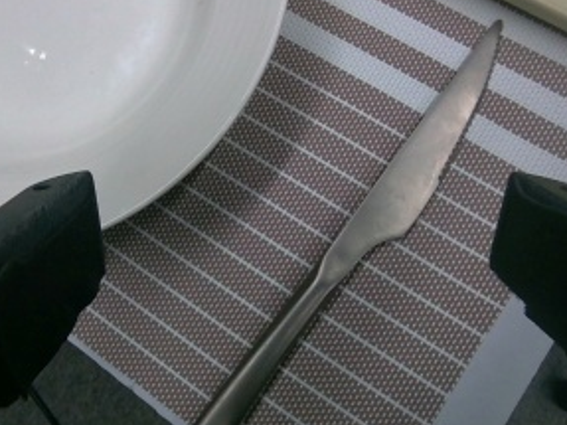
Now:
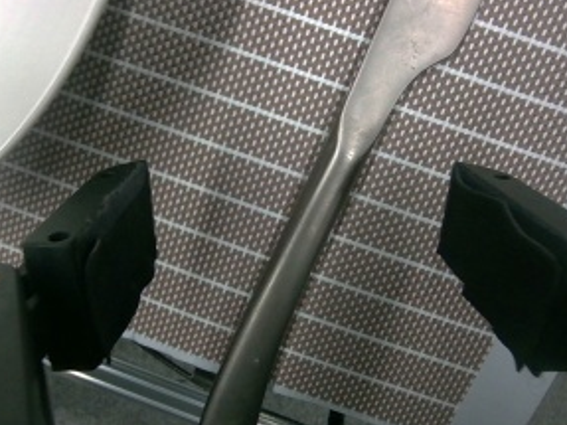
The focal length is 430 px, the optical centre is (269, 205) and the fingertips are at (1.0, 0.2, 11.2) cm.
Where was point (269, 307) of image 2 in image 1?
[242, 385]
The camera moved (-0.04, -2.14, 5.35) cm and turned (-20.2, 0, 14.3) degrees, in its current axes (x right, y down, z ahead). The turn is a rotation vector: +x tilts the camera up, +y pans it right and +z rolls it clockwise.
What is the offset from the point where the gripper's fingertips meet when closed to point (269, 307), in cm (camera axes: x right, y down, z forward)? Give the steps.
Same point in image 1: (242, 385)
Lens distortion: small
With the camera's turn undone = (242, 385) rotated by (20.2, 0, -14.3) degrees = (268, 226)
Parallax in y = 226 - 307 = -81 px
Pixels from centre = 226 - 205 = 21 px
Depth = (focal length * move down - pixels from centre * move ahead) / parallax = (430 * (-2.14) - 21 * 5.35) / (-81) = (-920.2 - 112.35) / (-81) = -1032.55 / (-81) = 12.7 cm
Right of the camera = (x - centre x) * depth / focal length = (269 - 269) * 12.7 / 430 = 0.0 cm
Down from the camera = (y - centre y) * depth / focal length = (307 - 205) * 12.7 / 430 = 3.0 cm
From the fingertips = (right, down, depth) - fingertips = (0.0, 3.0, 12.7) - (1.0, 0.2, 11.2) = (-1.0, 2.8, 1.5) cm
Would closing now pinch that exact spot? no
